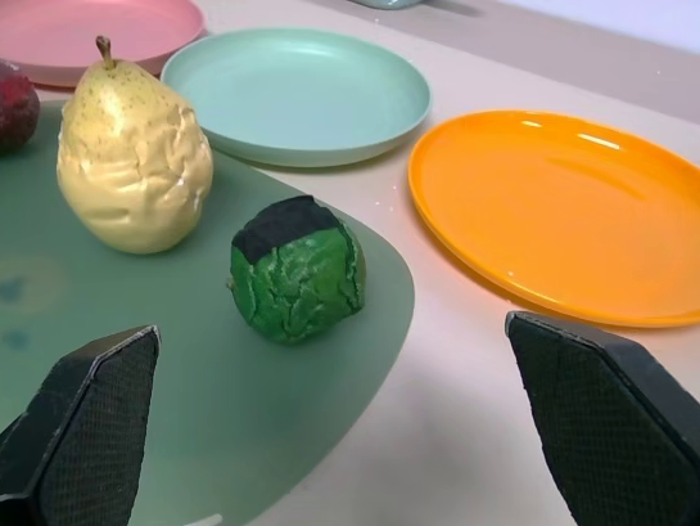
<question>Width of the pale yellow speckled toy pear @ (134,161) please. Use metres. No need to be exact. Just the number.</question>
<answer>0.07</answer>
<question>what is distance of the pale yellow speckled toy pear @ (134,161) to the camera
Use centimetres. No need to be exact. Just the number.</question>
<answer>21</answer>
